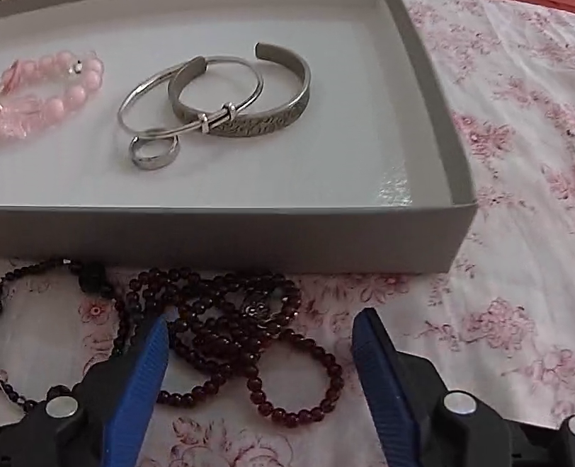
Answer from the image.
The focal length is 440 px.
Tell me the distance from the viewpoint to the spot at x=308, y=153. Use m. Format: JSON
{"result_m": 0.173}
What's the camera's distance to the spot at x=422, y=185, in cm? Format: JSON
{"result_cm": 15.5}
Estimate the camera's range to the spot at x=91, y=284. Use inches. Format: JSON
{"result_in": 5.3}
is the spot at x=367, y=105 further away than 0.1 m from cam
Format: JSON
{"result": true}
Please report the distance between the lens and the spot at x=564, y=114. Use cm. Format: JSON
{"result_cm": 19.0}
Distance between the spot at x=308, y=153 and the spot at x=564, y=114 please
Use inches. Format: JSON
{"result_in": 5.6}
